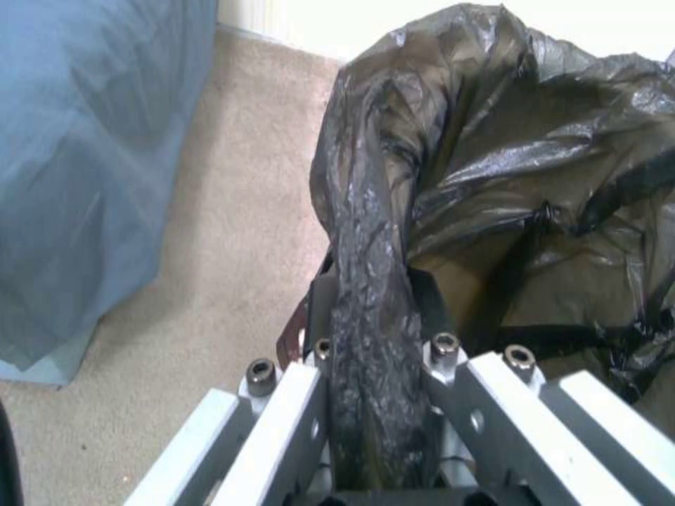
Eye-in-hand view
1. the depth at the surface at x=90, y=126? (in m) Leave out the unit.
0.283
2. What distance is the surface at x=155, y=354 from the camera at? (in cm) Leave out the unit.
46.8
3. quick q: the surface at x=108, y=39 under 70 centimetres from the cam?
Yes
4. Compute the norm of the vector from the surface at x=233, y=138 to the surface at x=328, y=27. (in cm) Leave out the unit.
40.1
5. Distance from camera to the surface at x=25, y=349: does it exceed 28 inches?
No
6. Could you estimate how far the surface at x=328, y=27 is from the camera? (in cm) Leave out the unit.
90.6
